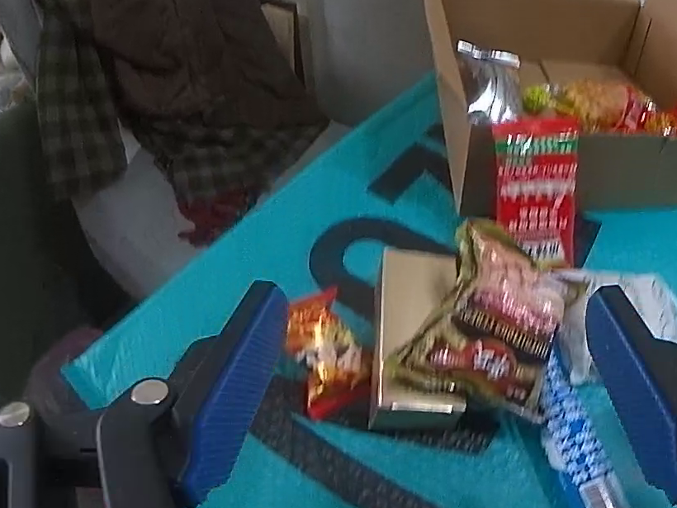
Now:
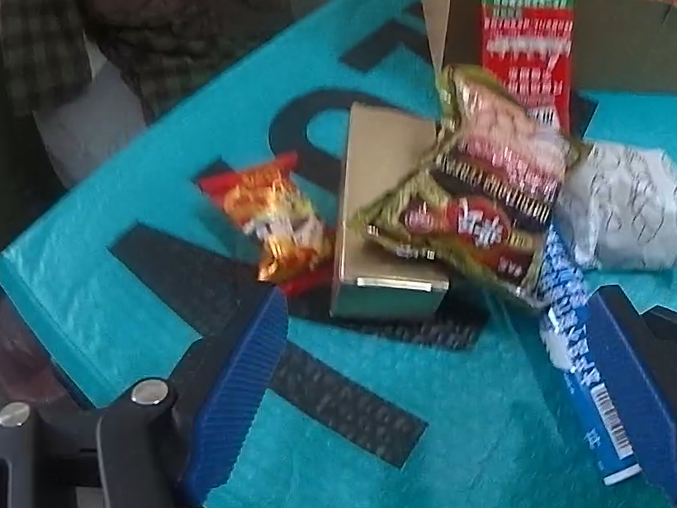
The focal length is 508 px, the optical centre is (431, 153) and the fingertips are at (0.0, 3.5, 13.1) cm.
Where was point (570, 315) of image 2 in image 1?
[565, 428]
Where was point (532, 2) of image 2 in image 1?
[541, 150]
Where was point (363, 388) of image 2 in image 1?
[395, 484]
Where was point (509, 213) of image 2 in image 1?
[515, 352]
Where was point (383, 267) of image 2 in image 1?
[413, 394]
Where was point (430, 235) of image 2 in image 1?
[451, 369]
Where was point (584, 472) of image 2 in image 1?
out of view
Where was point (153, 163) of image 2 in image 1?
[209, 286]
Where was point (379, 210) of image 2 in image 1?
[409, 350]
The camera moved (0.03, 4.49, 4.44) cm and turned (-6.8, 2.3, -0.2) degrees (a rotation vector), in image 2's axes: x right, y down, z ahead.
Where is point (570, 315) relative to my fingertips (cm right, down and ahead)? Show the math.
In image 1: (565, 428)
Lens distortion: too large to triangulate
Depth ~ 20.0 cm
Right of the camera ~ 5.8 cm
Down from the camera ~ 6.8 cm
From the fingertips = (right, down, depth) - fingertips = (5.8, 6.8, 20.0) - (0.0, 3.5, 13.1) = (5.8, 3.3, 6.9) cm
Would closing now pinch that exact spot? no
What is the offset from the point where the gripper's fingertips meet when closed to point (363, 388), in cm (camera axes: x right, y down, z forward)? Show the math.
In image 1: (395, 484)
Lens distortion: too large to triangulate
Depth ~ 19.6 cm
Right of the camera ~ -2.9 cm
Down from the camera ~ 9.9 cm
From the fingertips = (right, down, depth) - fingertips = (-2.9, 9.9, 19.6) - (0.0, 3.5, 13.1) = (-2.9, 6.4, 6.5) cm
Would closing now pinch that exact spot? no
